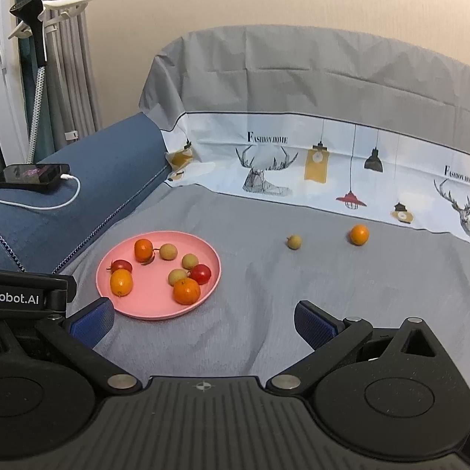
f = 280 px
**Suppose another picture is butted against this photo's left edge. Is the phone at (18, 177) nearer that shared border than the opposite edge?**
yes

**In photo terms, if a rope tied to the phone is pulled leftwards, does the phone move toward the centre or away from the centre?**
away from the centre

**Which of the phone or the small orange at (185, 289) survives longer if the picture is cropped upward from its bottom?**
the phone

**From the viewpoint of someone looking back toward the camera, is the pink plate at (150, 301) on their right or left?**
right

